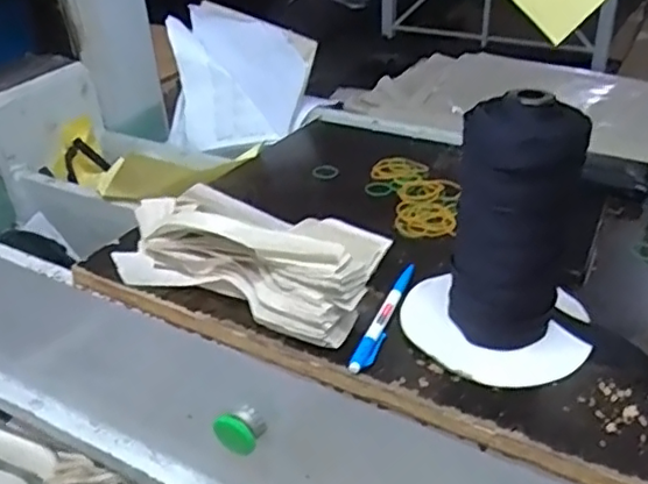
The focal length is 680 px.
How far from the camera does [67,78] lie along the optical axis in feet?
2.99

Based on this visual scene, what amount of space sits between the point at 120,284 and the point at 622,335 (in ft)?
1.30

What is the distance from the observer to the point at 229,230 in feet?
1.75

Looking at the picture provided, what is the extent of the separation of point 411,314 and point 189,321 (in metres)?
0.17

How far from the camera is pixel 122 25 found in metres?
0.94

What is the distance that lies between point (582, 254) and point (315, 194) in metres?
0.27

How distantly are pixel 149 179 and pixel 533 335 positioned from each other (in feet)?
1.50

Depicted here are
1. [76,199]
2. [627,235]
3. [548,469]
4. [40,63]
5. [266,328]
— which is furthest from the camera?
[40,63]

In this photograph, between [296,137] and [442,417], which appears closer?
[442,417]

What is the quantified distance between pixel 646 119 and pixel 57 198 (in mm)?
1636

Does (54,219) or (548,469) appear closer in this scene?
(548,469)

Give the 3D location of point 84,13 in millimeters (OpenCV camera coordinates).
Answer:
(-316, -302, 892)

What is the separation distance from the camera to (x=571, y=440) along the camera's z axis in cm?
40.8

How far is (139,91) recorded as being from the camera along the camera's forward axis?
1043mm

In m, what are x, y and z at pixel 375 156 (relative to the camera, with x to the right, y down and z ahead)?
(0.059, -0.098, 0.770)

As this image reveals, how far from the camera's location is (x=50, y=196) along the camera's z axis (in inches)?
33.34

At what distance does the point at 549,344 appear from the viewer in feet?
1.59

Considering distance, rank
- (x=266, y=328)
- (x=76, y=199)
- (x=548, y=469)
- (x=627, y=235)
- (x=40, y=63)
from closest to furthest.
1. (x=548, y=469)
2. (x=266, y=328)
3. (x=627, y=235)
4. (x=76, y=199)
5. (x=40, y=63)

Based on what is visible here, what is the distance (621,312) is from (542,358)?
0.285 feet

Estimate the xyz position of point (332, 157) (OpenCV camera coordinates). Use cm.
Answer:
(1.0, -9.6, 77.1)

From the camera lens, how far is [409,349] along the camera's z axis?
19.20 inches

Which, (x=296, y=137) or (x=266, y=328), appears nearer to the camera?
(x=266, y=328)

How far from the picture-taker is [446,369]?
46.2 cm
